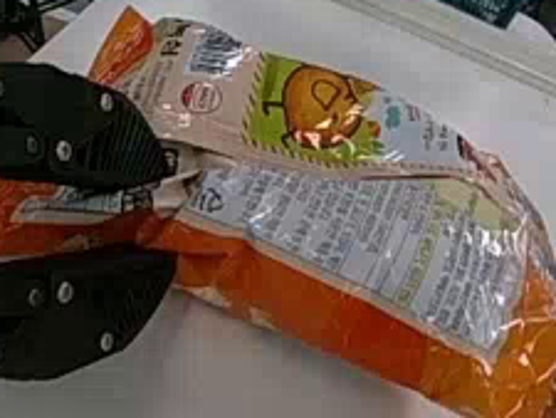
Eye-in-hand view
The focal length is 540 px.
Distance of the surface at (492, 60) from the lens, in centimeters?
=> It's about 61.9 centimeters away.
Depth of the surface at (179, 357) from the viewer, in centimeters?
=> Roughly 20.1 centimeters from the viewpoint.
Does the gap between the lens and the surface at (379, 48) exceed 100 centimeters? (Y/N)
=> N
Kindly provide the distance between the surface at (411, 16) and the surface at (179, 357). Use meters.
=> They're about 0.519 meters apart.
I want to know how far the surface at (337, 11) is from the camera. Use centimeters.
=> Approximately 57.6 centimeters.
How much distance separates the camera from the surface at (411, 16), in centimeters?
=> Depth: 60.0 centimeters.
